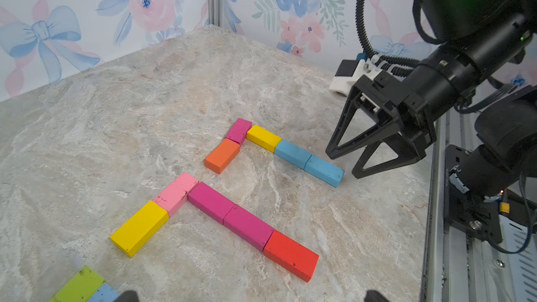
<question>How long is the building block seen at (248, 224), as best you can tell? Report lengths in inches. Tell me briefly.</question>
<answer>It comes to about 2.4 inches.</answer>
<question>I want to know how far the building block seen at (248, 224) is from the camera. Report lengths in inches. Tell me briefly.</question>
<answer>The building block seen at (248, 224) sits about 11.6 inches away.</answer>
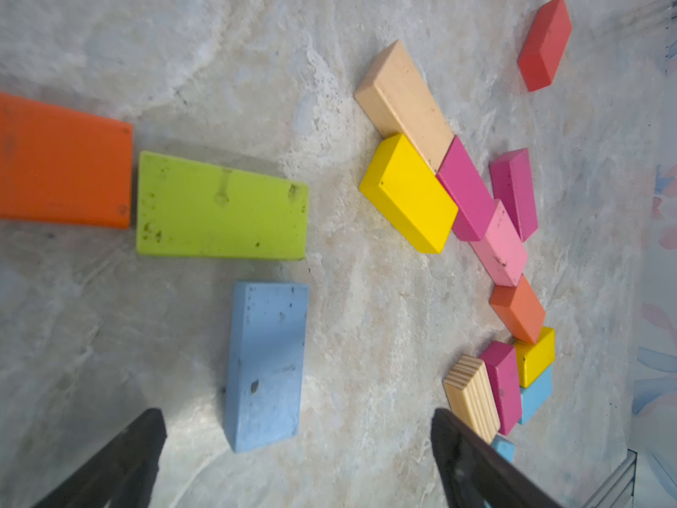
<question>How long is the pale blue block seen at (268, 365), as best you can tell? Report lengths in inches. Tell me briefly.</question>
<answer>It comes to about 2.3 inches.</answer>
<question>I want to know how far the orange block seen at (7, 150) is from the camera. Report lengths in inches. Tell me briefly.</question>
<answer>The orange block seen at (7, 150) sits about 2.7 inches away.</answer>
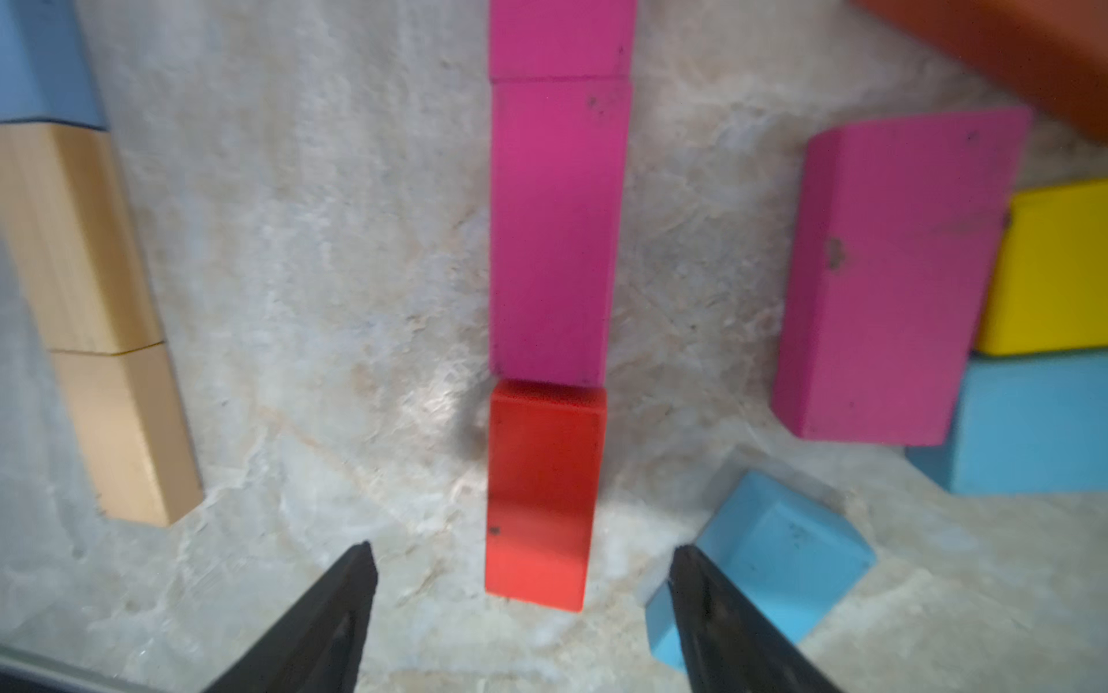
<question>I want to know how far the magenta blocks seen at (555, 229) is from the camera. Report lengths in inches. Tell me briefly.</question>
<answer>The magenta blocks seen at (555, 229) sit about 3.4 inches away.</answer>
